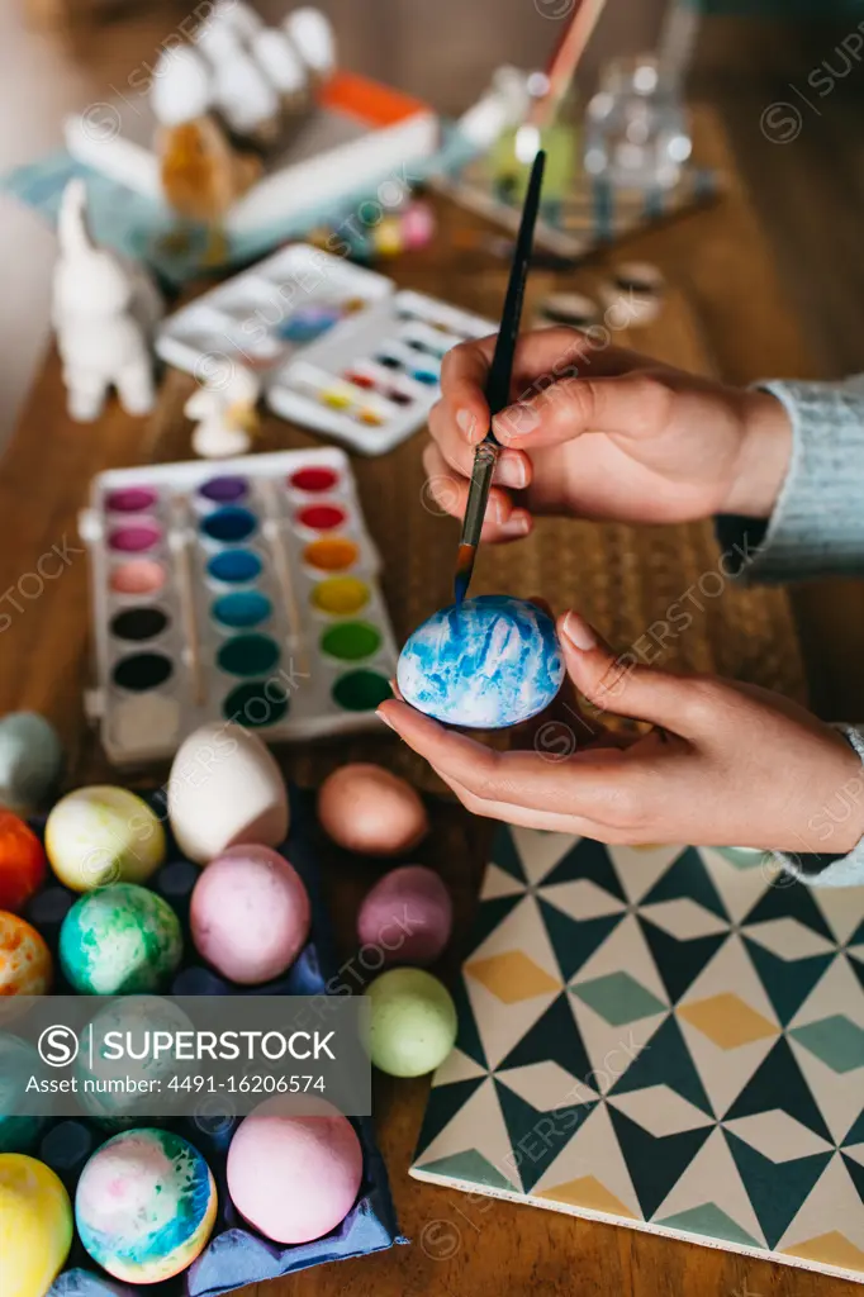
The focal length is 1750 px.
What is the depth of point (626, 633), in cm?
78.3
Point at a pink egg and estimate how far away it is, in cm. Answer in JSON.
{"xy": [250, 915], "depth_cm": 61.7}
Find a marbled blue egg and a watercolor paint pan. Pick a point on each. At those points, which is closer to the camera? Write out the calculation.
Marbled blue egg: pixel (483, 663), depth ~ 60.7 cm
Watercolor paint pan: pixel (232, 601), depth ~ 78.8 cm
Compare the depths: 60.7 < 78.8
Answer: marbled blue egg
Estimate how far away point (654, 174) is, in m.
1.086
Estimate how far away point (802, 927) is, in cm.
67.8
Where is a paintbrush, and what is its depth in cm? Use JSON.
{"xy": [497, 384], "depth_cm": 65.6}
